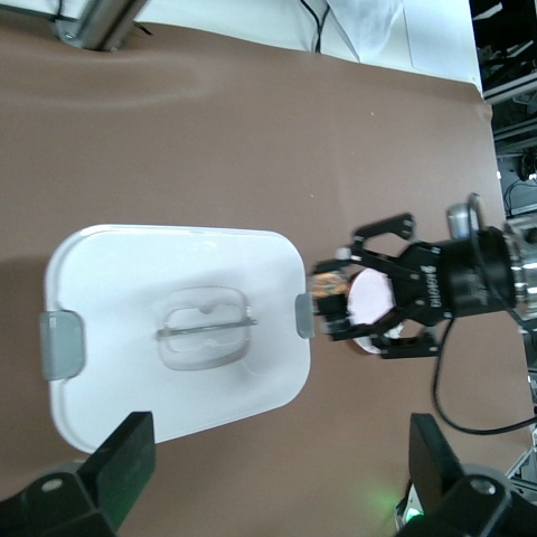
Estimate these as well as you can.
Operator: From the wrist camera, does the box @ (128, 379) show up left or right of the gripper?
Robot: Looks like left.
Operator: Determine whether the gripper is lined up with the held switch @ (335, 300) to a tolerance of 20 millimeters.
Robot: No.
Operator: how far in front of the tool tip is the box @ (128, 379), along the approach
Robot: 282 millimeters more.
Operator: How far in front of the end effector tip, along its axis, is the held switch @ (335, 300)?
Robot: Around 282 millimeters forward.
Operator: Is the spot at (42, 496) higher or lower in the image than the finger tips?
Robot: In the image, the spot at (42, 496) appears lower than the finger tips.
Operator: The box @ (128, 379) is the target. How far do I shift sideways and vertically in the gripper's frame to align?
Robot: It's 180 millimeters left and 74 millimeters down.
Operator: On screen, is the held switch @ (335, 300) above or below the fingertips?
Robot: In the frame, the held switch @ (335, 300) is above the fingertips.
